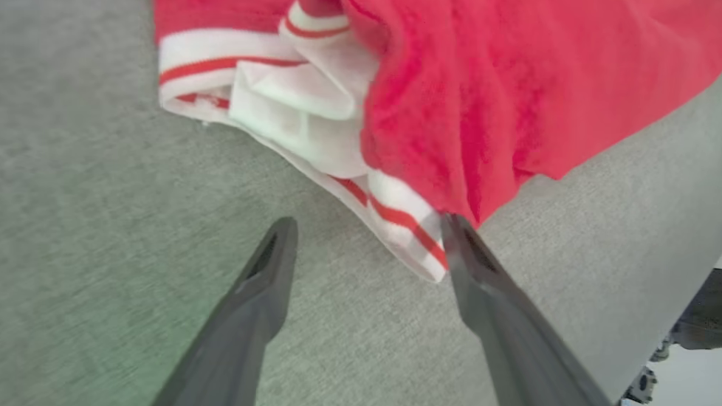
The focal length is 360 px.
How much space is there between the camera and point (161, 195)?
0.111 metres

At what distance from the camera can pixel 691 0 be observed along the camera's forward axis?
209 mm

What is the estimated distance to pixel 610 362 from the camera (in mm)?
214

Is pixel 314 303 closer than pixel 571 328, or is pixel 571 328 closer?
pixel 314 303

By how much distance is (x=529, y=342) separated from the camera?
0.216 ft

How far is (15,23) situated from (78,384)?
10.6 centimetres

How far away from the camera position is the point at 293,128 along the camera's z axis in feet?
0.352

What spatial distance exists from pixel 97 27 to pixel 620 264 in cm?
27.9

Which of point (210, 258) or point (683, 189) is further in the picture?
point (683, 189)

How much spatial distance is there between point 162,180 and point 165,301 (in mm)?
37

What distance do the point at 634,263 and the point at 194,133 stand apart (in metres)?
0.259

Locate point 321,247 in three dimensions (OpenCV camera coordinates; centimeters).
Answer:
(-1.4, 1.5, 13.0)

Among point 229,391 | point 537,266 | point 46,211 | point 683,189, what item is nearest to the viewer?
point 229,391

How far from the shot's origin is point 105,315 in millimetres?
107

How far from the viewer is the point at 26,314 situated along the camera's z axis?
3.93 inches

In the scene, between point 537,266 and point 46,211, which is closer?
point 46,211

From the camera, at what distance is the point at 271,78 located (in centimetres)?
10.2

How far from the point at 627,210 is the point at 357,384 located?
0.629 feet

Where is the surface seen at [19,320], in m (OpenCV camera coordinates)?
(-0.093, 0.032, 0.099)

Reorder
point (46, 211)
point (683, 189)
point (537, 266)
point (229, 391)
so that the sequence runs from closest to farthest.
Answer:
point (229, 391) → point (46, 211) → point (537, 266) → point (683, 189)

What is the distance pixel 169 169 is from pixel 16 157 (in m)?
0.039

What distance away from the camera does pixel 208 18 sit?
0.352 ft

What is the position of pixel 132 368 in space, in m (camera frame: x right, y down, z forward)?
(-0.067, 0.048, 0.109)
